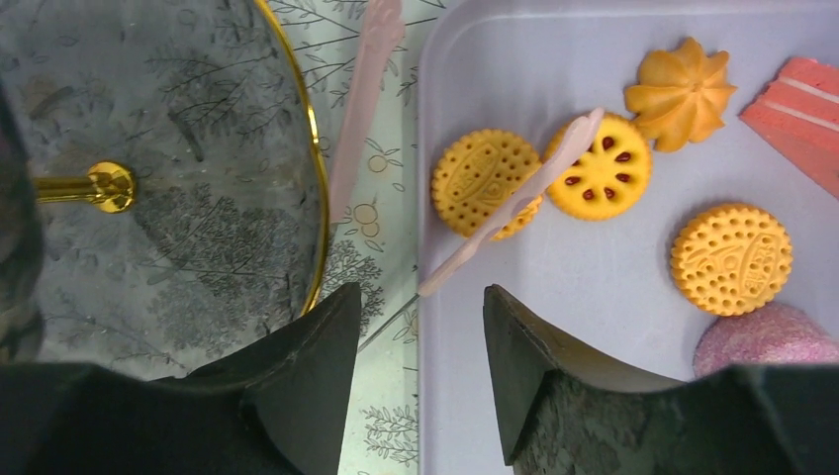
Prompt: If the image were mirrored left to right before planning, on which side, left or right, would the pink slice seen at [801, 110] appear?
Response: left

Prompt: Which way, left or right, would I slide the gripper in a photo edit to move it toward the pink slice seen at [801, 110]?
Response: right

